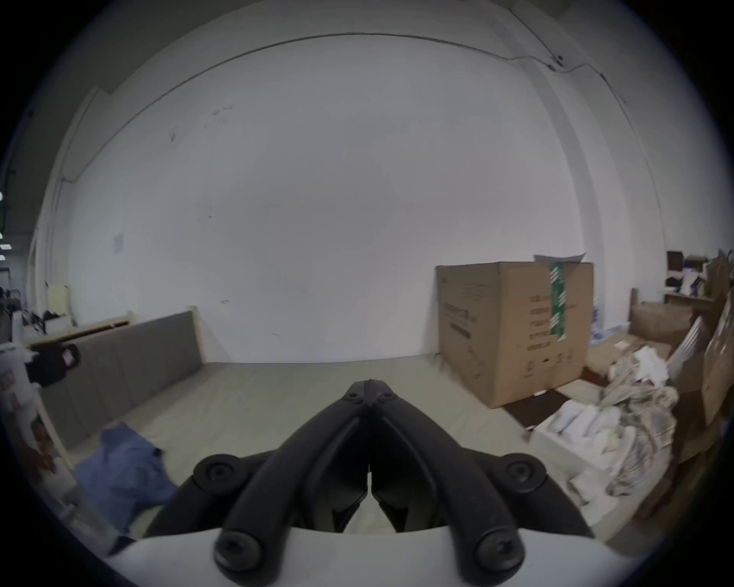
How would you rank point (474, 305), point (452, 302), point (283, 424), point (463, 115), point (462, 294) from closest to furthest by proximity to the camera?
point (283, 424) → point (474, 305) → point (462, 294) → point (452, 302) → point (463, 115)

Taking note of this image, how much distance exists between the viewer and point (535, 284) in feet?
1.849

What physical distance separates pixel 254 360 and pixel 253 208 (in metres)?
0.914

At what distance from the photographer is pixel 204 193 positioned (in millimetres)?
1077

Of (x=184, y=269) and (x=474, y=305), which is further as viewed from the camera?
(x=184, y=269)

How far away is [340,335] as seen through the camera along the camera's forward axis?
118.4cm

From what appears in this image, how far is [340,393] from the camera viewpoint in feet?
2.712

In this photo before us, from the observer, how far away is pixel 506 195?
1117mm

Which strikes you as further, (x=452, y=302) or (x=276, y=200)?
(x=276, y=200)

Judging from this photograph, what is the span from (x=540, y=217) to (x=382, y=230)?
112.8 cm

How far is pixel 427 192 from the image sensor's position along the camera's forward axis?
112.4cm

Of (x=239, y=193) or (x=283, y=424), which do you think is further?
(x=239, y=193)

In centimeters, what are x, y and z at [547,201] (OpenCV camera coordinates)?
(129.6, -66.1, 110.9)

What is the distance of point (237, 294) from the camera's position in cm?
114.8

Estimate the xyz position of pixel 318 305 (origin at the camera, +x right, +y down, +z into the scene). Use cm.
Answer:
(-26.4, 6.2, 116.8)

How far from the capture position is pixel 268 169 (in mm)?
1089

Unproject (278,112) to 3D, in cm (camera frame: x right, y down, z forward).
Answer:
(-60.3, -123.3, 105.3)

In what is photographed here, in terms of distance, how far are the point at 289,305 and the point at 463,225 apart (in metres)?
1.097

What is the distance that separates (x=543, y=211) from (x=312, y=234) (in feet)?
5.073

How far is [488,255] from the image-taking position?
1.161 meters

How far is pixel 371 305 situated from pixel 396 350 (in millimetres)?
298

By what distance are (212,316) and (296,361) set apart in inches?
24.54

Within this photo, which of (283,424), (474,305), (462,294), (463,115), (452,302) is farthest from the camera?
(463,115)
